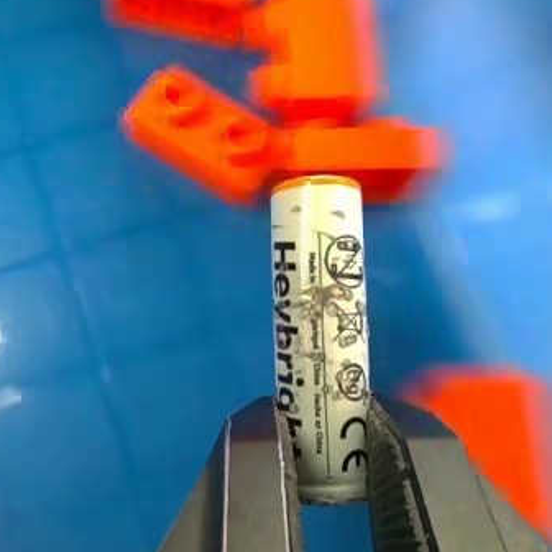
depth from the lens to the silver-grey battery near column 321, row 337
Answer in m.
Around 0.093 m.
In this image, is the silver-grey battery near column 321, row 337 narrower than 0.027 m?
Yes.
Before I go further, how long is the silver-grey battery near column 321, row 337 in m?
Around 0.048 m.
